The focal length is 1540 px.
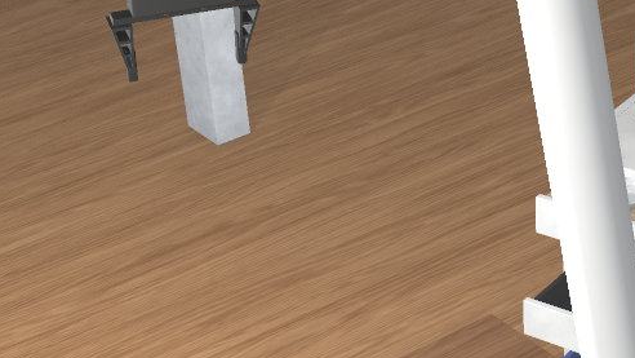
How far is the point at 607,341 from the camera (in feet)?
3.872

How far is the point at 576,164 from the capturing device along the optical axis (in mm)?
1124

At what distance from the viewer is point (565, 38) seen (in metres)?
1.086

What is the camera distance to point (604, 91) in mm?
1112

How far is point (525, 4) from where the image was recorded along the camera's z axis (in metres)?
1.090
